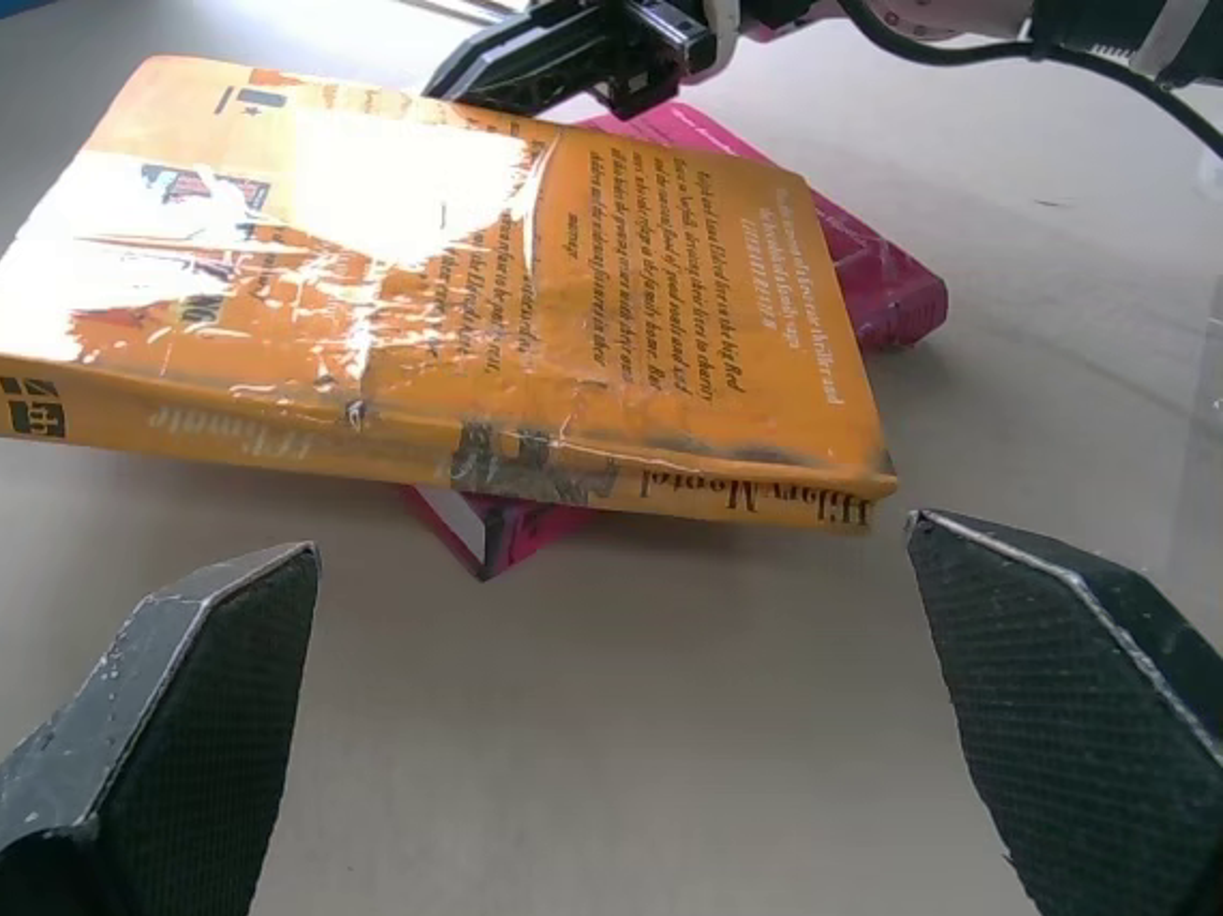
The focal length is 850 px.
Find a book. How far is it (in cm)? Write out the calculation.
Position in the image: (428, 324)
Opposite edges: (15, 236), (856, 343)
Apparent span = √((856 - 15)² + (343 - 236)²) = 848 px
Physical span ≈ 22.1 cm
Distance from the camera = focal length · physical span / apparent span = 850 · 22.1 / 848 = 22.2 cm
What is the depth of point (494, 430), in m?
0.19
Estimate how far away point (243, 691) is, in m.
0.08
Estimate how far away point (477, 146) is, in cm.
25.9
